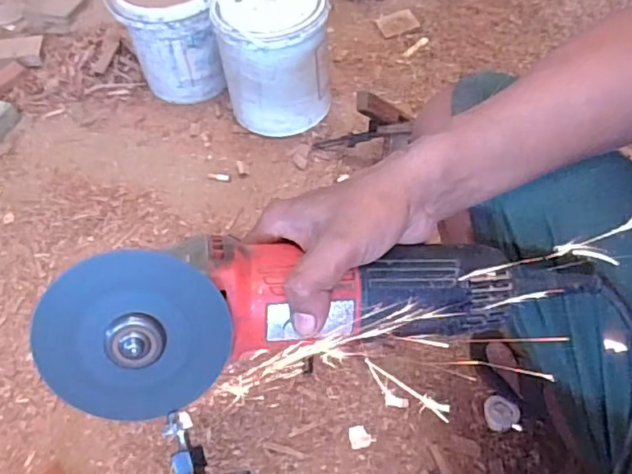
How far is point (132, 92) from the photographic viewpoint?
1128 millimetres

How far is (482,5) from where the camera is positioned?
1.207m

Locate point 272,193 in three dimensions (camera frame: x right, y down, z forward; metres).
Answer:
(-0.072, -0.070, 0.942)

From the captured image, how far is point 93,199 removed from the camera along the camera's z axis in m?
0.950

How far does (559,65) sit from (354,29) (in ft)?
3.069

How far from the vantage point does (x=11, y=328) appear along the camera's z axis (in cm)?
80.7

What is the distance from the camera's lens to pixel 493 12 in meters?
1.196

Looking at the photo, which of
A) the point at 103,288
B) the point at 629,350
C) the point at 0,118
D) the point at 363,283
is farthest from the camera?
the point at 0,118

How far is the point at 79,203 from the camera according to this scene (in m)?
0.947

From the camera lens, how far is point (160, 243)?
88.0 centimetres

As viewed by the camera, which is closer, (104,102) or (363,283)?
(363,283)

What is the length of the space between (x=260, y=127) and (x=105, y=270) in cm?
75.8

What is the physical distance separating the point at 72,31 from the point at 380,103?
85.7cm

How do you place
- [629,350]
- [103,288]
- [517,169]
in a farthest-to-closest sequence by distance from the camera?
[629,350], [517,169], [103,288]

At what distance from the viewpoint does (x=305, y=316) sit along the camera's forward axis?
302mm

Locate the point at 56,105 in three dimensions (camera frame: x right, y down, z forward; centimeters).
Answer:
(-50.1, -25.5, 111.4)

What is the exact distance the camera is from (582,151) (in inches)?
14.78

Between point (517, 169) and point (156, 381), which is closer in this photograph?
point (156, 381)

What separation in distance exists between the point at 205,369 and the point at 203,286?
0.148 feet

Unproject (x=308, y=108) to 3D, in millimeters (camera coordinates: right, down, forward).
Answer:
(-13, -219, 983)

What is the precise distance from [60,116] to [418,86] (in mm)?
686

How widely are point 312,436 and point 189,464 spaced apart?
0.420 metres

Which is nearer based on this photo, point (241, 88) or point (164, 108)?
point (241, 88)
